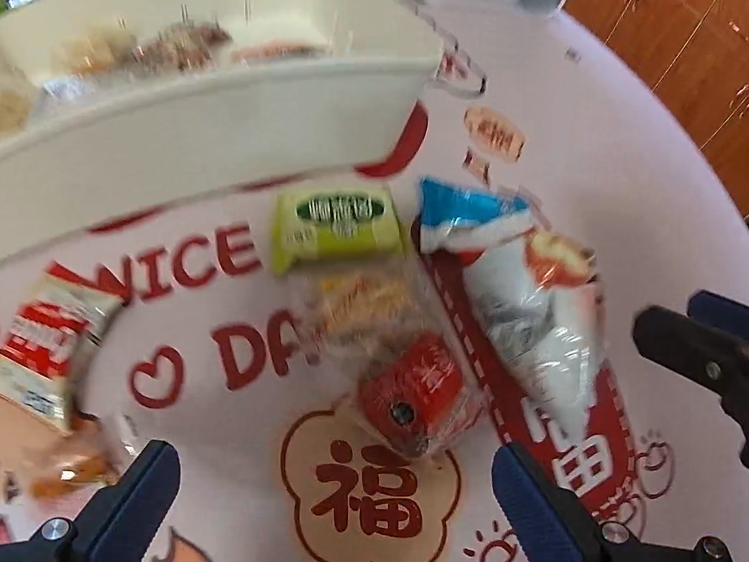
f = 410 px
Prompt: Need the green-yellow packet's length.
Response: ~63 mm

Prompt: Estimate the real-world distance between the white bin seen at [177, 136] and the green-yellow packet seen at [320, 222].
Response: ~82 mm

Prompt: Depth reading at the green-yellow packet?
Response: ~196 mm

